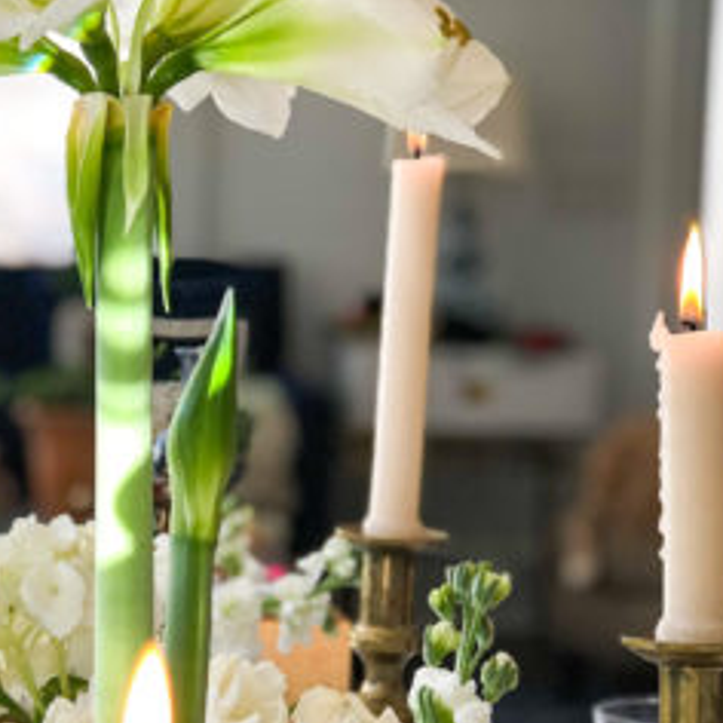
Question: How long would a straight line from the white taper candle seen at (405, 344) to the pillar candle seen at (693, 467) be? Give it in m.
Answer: 0.34 m

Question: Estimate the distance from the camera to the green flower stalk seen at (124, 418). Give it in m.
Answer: 1.25 m

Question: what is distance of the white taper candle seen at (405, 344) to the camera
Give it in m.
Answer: 1.79 m

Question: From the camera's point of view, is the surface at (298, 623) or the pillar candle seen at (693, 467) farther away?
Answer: the surface at (298, 623)

